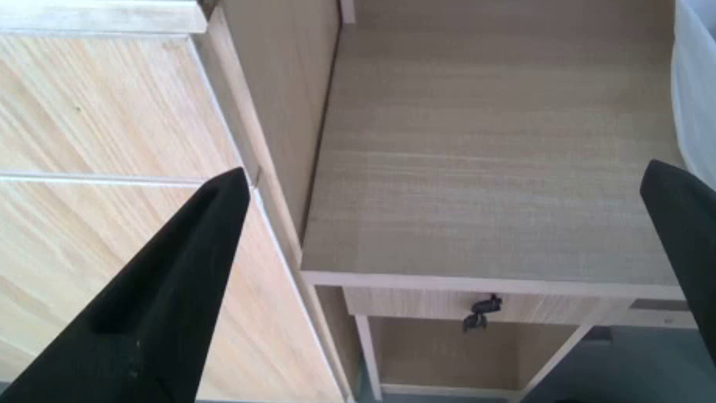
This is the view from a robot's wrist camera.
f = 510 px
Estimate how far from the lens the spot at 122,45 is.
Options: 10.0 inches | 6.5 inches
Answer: 10.0 inches
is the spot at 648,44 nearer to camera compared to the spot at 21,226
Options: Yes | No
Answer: No
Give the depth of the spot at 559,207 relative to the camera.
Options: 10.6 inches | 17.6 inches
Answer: 17.6 inches
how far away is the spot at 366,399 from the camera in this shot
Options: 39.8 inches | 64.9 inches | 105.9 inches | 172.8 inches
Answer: 39.8 inches
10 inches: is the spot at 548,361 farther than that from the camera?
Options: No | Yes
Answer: Yes
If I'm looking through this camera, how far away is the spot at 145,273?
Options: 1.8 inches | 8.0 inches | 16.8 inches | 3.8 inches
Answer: 3.8 inches
